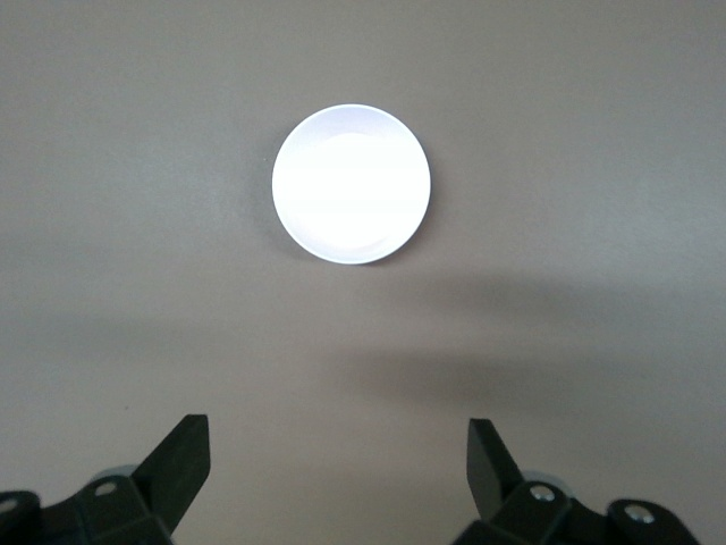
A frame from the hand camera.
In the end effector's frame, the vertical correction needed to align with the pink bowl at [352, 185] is 12 cm up.
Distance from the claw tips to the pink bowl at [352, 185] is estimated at 25 cm.
